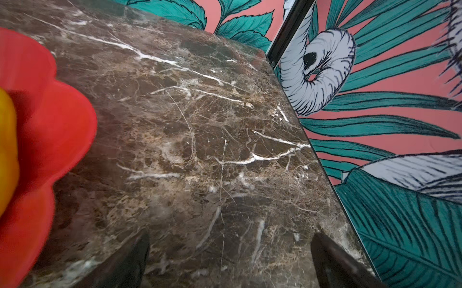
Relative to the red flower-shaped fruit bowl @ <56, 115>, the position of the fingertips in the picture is lower.
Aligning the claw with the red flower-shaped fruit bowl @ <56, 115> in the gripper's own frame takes 0.13 meters left and 0.05 meters up.
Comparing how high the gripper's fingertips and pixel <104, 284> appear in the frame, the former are higher.
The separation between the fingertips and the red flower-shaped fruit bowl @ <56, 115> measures 0.16 meters.
